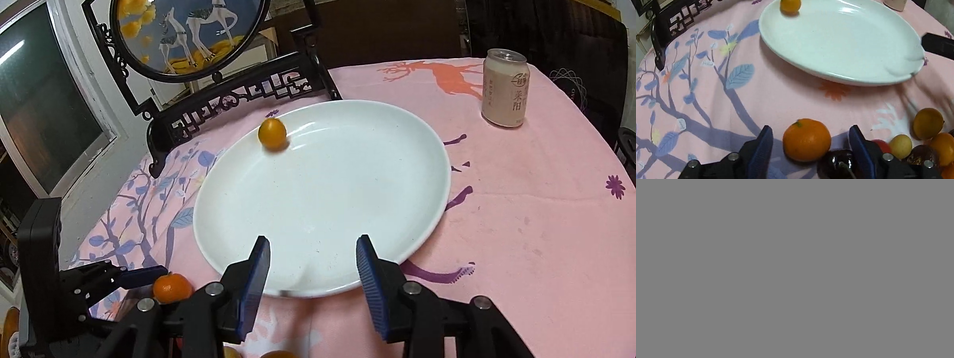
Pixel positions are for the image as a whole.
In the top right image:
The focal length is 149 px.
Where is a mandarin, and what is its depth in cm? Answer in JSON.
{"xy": [807, 140], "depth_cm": 10.2}
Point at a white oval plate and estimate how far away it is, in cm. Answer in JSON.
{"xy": [846, 52], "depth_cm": 19.5}
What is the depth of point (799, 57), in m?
0.179
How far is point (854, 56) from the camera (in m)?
0.192
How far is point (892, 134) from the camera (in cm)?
13.5
